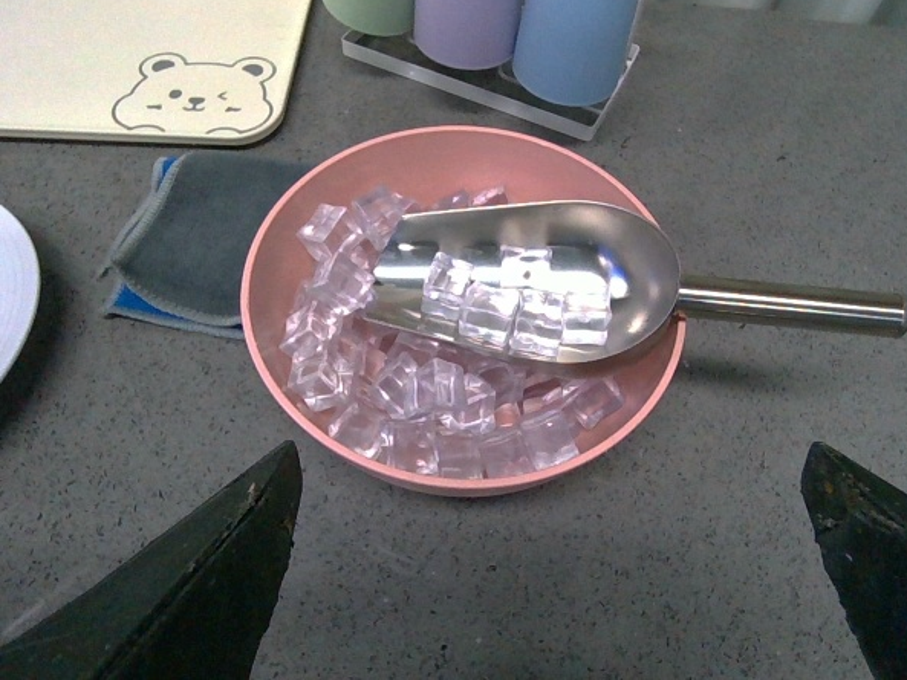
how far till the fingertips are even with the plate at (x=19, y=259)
8.9 inches
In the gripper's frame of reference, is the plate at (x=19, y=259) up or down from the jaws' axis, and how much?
Down by 2.6 inches
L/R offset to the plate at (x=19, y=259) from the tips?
Left by 10.5 inches
